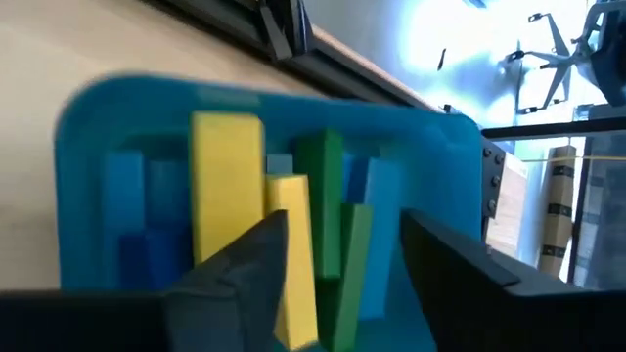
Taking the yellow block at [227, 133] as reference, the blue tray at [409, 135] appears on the right side in the photo.
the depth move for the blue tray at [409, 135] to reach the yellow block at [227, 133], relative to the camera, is closer
